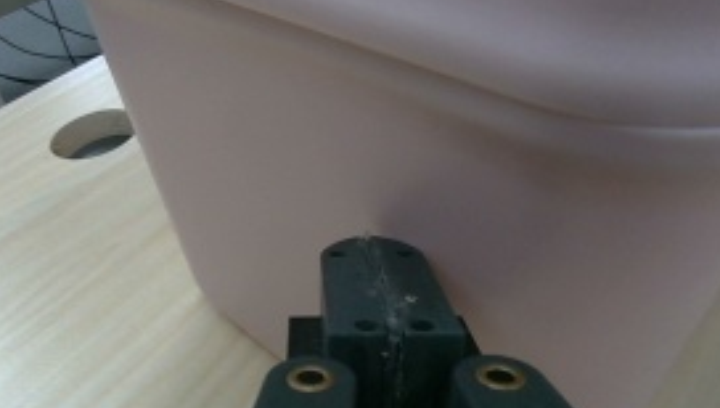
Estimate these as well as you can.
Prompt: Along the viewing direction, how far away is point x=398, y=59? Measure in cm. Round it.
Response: About 8 centimeters

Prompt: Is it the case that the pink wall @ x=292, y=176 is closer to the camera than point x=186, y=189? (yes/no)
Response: Yes

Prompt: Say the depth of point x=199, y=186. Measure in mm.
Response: About 167 millimeters

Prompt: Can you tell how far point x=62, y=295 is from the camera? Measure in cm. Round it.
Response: About 22 centimeters

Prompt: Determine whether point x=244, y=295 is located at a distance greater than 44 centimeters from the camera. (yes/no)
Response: No

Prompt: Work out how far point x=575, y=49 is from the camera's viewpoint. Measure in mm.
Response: About 66 millimeters

